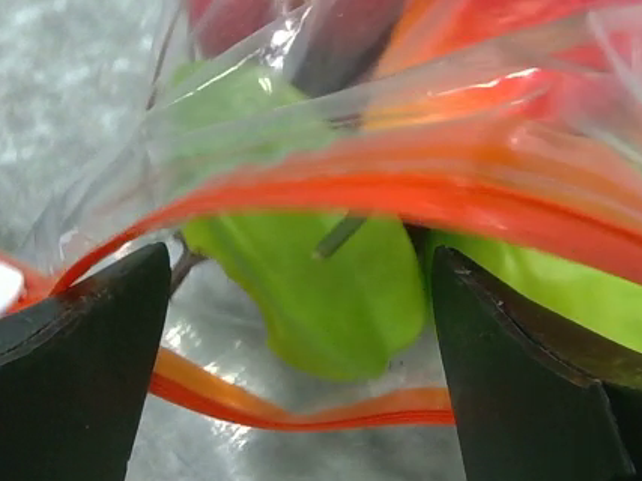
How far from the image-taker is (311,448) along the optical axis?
221mm

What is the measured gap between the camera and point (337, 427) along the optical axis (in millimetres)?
220

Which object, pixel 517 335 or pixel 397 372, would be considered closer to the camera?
pixel 517 335

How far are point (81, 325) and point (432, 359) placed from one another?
0.149m

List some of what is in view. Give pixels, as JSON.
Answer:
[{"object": "zip", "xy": [427, 202]}]

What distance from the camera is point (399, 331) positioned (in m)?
0.179

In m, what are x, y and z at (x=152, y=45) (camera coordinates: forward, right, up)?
(0.265, -0.078, 0.090)

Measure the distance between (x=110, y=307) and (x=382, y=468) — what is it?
140 mm

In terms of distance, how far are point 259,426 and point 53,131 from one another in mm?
157

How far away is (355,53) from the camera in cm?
19.9

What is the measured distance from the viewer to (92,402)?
0.342 feet

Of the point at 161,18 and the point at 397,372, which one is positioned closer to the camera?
the point at 397,372

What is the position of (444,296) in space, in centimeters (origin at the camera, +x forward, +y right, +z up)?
(13.8, 2.8, -1.3)

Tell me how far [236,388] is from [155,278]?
9.8 centimetres

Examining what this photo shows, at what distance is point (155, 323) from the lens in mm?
141

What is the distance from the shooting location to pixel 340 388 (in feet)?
0.733

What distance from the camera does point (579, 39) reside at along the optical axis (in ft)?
0.681

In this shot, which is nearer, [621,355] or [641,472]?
[641,472]
